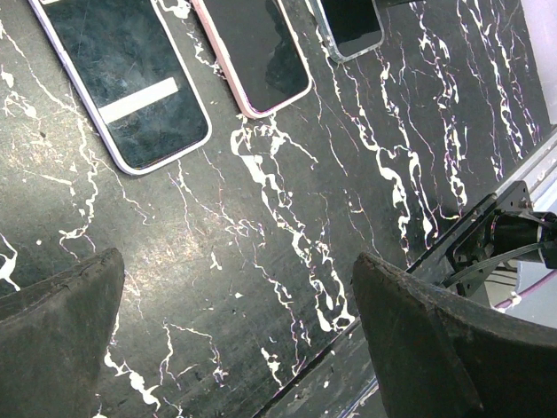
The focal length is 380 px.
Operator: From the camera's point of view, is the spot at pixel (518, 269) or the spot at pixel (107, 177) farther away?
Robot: Farther: the spot at pixel (518, 269)
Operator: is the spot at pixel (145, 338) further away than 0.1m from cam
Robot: yes
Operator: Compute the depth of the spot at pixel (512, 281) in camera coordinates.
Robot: Looks like 0.558m.
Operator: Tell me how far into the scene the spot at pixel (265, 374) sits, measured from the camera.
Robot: 0.323m.
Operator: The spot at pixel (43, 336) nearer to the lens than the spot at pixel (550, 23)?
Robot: yes
